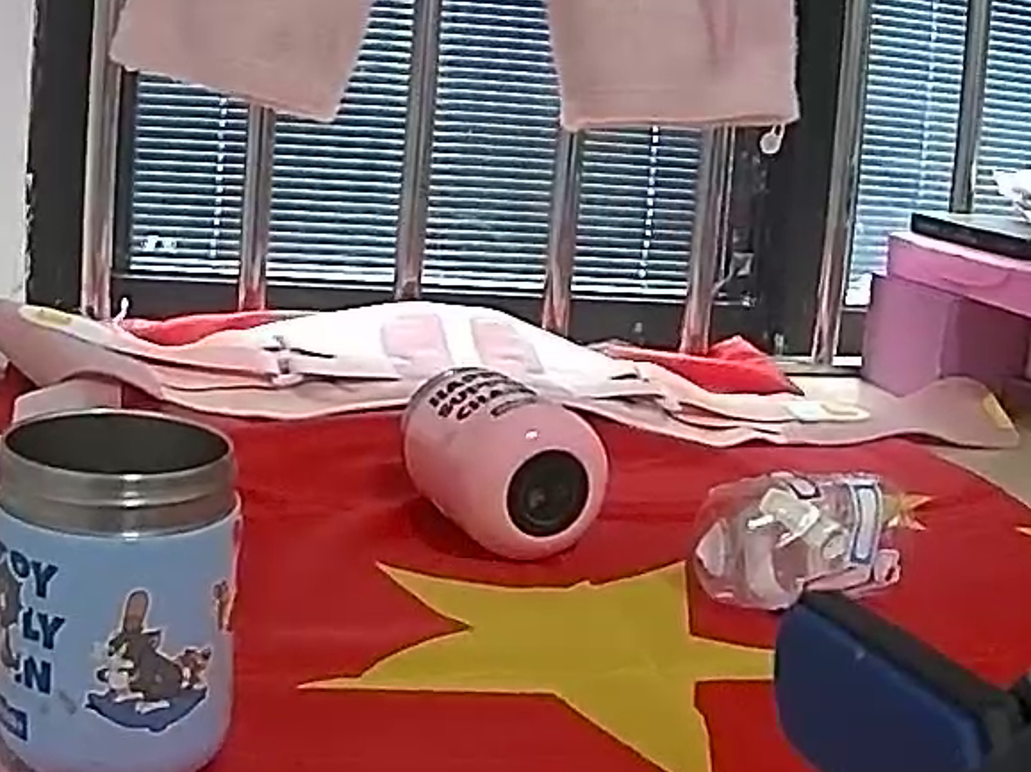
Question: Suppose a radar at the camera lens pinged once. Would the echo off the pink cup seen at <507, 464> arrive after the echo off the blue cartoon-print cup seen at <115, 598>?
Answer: yes

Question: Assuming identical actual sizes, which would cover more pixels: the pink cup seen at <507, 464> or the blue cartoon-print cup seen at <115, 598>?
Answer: the blue cartoon-print cup

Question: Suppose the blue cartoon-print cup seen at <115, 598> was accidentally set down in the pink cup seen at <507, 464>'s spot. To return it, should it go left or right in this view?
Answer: left

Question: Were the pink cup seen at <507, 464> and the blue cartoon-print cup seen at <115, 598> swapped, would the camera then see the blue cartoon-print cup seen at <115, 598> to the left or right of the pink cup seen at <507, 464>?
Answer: right

